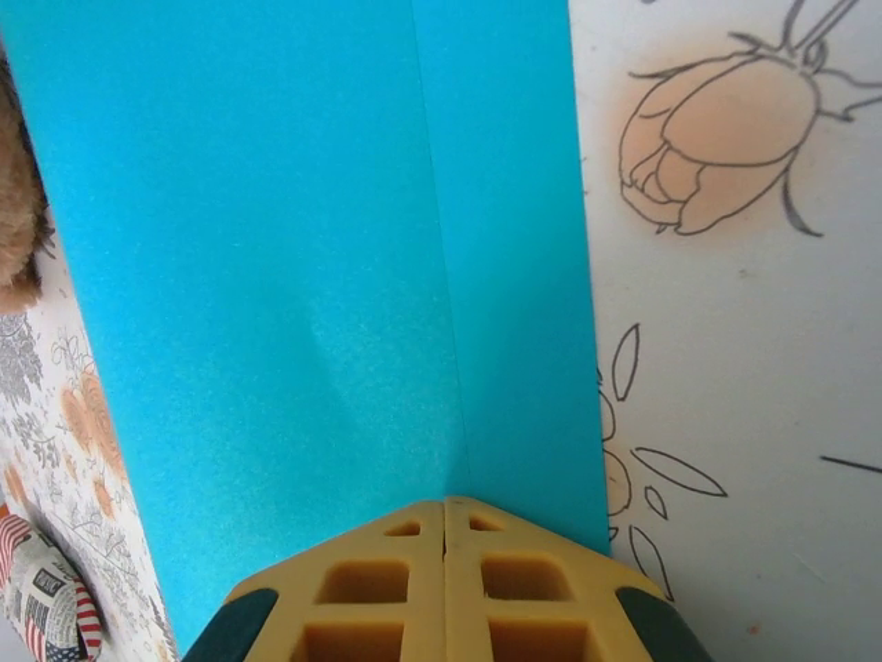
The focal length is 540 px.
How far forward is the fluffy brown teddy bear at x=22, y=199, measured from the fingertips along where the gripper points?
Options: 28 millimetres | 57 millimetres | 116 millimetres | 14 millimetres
116 millimetres
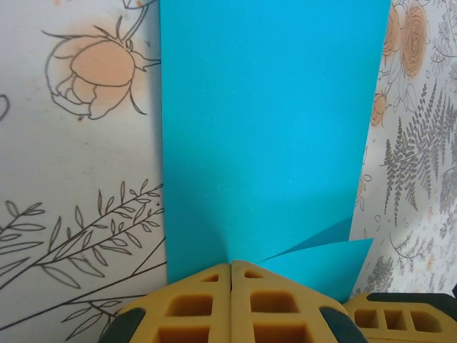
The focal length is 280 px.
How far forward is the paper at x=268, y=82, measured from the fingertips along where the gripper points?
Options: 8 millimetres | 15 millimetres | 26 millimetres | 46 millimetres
26 millimetres
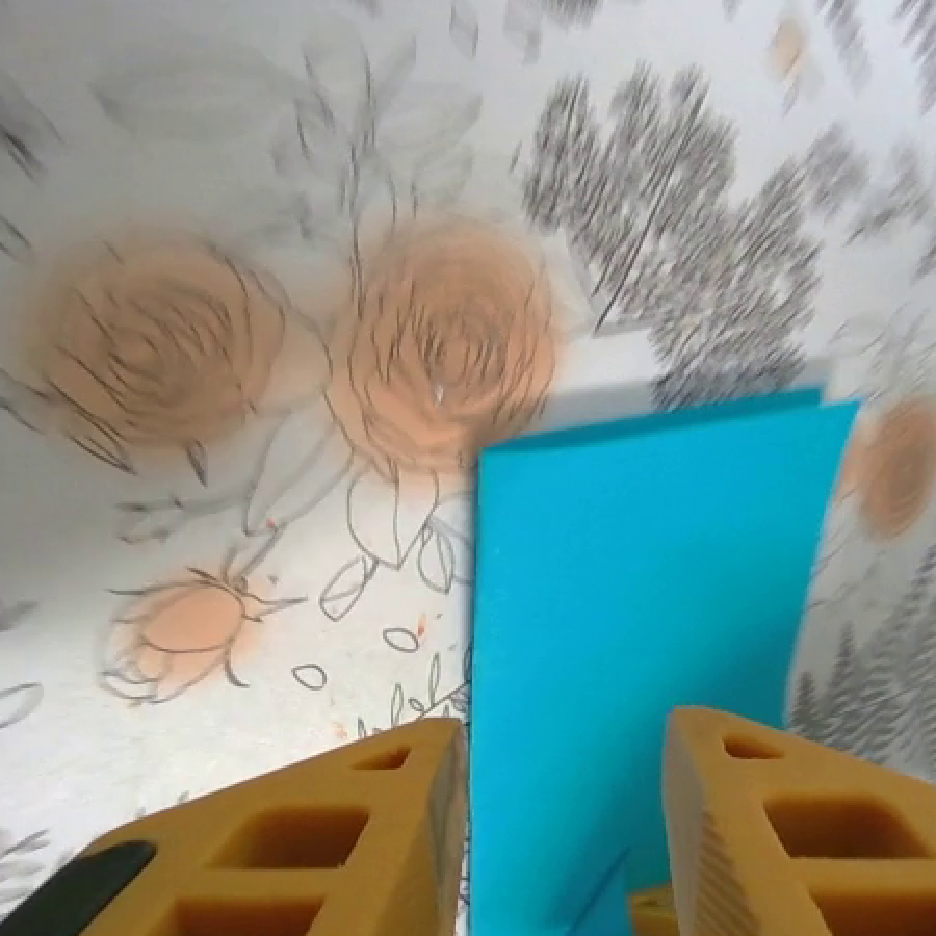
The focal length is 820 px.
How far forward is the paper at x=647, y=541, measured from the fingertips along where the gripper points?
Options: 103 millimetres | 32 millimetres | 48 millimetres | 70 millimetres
70 millimetres
